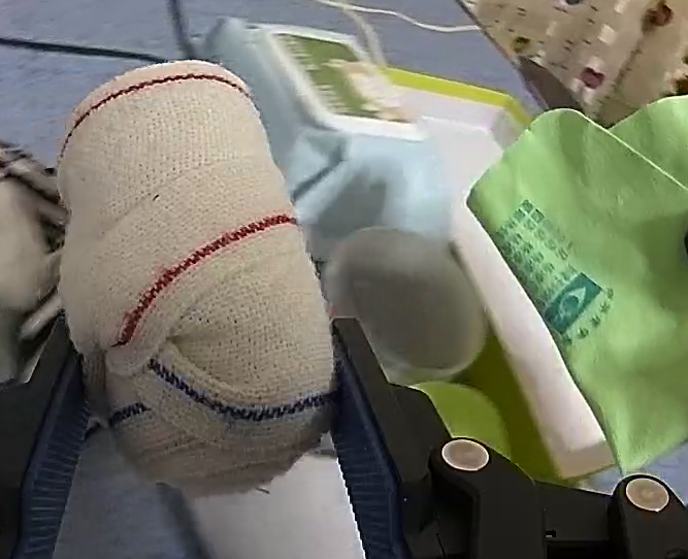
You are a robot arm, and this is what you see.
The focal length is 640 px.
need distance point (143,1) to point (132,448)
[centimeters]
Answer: 38 cm.
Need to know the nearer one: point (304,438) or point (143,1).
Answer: Point (304,438).
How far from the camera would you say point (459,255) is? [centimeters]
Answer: 32 cm.
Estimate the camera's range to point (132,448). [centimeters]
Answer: 10 cm.
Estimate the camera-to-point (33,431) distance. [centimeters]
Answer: 8 cm.
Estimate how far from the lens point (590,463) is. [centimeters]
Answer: 28 cm.
